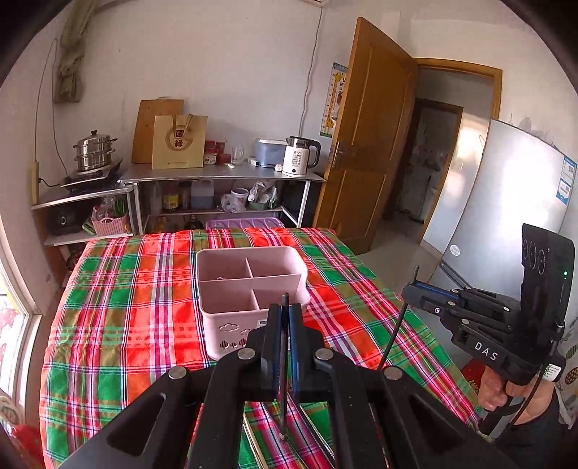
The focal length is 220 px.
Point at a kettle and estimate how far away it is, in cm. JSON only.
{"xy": [300, 155], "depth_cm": 119.3}
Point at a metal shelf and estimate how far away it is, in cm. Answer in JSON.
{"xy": [224, 177], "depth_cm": 107.7}
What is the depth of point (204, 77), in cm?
105.1
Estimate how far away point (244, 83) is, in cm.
117.9
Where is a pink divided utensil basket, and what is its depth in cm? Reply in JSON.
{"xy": [249, 285], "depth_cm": 30.0}
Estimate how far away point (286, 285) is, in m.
0.323
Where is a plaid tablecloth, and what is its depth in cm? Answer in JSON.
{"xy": [126, 325], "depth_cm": 30.1}
